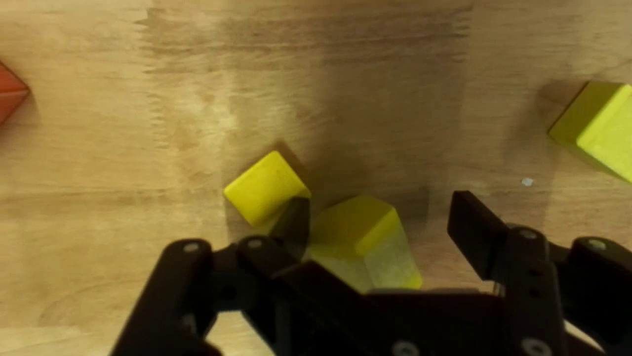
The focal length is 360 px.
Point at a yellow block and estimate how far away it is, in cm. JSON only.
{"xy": [361, 238], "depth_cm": 13.4}
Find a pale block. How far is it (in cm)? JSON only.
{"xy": [607, 128], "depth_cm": 14.3}
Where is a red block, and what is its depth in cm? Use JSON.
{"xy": [10, 94], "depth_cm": 14.4}
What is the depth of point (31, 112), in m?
0.157
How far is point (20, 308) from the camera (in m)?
0.190
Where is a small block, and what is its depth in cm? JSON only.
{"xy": [266, 190], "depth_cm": 15.5}
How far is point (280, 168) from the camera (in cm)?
15.7
